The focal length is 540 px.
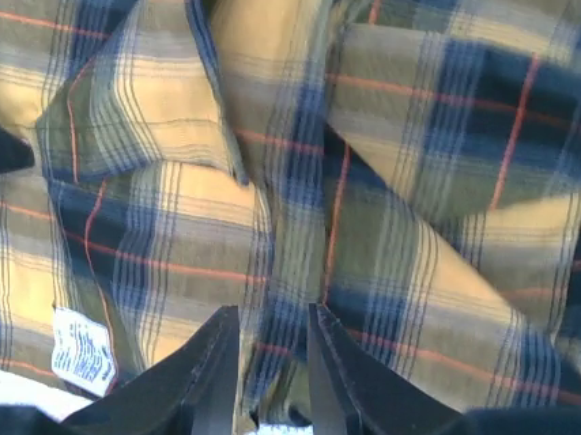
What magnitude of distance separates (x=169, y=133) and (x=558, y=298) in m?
0.202

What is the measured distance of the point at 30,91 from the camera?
284mm

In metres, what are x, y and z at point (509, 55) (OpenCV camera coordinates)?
(0.092, -0.069, 0.231)

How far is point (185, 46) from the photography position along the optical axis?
0.212 metres

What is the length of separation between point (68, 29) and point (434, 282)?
0.737 feet

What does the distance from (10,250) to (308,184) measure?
0.193 metres

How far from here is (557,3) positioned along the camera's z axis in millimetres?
251

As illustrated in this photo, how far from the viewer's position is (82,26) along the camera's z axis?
27.7 cm

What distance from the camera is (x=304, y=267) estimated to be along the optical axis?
243 mm

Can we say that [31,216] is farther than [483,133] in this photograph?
Yes

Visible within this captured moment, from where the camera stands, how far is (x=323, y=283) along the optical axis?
0.255 metres

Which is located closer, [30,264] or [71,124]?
[71,124]

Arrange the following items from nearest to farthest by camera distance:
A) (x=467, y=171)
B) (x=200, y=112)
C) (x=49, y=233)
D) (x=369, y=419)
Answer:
(x=369, y=419) → (x=200, y=112) → (x=467, y=171) → (x=49, y=233)

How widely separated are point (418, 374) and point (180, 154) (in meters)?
0.154

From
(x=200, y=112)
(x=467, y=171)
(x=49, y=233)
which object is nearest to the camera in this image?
(x=200, y=112)

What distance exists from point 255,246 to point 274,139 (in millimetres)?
49

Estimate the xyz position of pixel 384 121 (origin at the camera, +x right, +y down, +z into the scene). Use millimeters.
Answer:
(43, -44, 251)

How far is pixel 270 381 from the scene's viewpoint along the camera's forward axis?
24.8 cm

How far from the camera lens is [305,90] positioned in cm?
22.5

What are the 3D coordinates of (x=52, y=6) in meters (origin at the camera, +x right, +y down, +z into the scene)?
(-0.124, -0.110, 0.278)

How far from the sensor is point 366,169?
25.6 cm

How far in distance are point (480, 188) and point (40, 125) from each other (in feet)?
0.730

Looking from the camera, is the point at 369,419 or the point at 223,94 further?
the point at 223,94
